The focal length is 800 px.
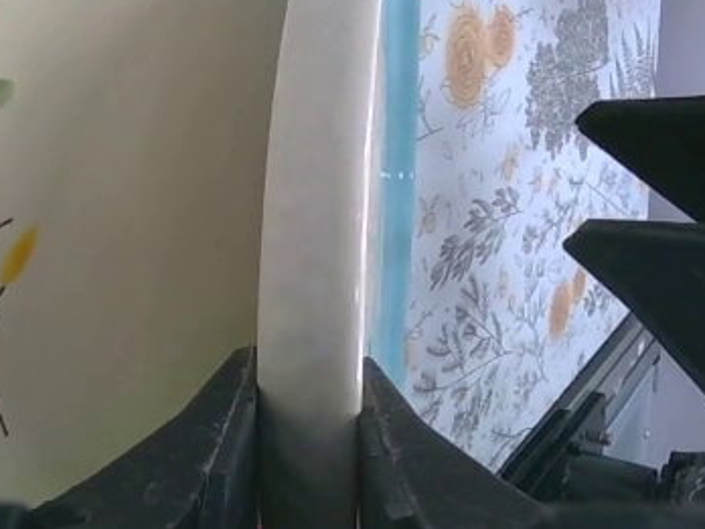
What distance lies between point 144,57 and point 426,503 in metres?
0.151

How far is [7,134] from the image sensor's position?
0.536 ft

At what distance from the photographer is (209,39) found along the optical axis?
21.7 centimetres

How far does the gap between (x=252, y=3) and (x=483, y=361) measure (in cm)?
25.3

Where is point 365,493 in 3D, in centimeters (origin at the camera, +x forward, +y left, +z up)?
(8.2, -0.1, -2.4)

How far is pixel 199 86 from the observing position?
21.5cm

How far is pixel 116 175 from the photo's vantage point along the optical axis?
0.624 ft

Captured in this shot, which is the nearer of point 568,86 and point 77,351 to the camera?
point 77,351

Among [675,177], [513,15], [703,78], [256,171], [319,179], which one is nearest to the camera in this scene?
[319,179]

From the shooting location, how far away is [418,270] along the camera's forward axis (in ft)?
1.147

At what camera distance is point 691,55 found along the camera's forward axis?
688 mm

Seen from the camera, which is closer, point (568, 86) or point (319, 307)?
point (319, 307)

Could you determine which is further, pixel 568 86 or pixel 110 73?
pixel 568 86

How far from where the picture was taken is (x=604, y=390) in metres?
0.645

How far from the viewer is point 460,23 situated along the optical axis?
1.167 ft

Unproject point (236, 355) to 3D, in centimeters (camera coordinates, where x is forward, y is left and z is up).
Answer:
(13.8, 2.0, -1.6)

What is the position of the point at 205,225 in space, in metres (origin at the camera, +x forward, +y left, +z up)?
(0.222, 0.041, 0.011)

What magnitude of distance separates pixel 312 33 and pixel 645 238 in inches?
6.28

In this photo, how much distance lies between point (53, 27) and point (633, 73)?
527mm

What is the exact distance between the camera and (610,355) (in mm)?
649

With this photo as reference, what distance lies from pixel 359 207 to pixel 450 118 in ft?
0.839

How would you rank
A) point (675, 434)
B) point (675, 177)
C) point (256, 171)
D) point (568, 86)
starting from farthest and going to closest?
point (675, 434), point (568, 86), point (675, 177), point (256, 171)

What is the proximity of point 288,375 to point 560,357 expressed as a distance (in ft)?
1.497
